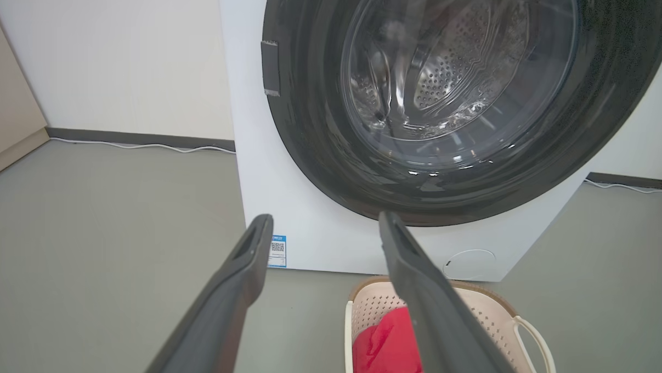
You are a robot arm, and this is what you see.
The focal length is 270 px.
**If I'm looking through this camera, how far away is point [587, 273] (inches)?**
30 inches

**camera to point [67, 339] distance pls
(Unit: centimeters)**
52 centimeters

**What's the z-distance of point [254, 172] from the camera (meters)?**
0.53 meters

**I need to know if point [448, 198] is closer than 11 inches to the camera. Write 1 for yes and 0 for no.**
0

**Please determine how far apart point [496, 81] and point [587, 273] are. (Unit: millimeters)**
752 millimeters

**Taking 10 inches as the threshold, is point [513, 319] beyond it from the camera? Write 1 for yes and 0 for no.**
1

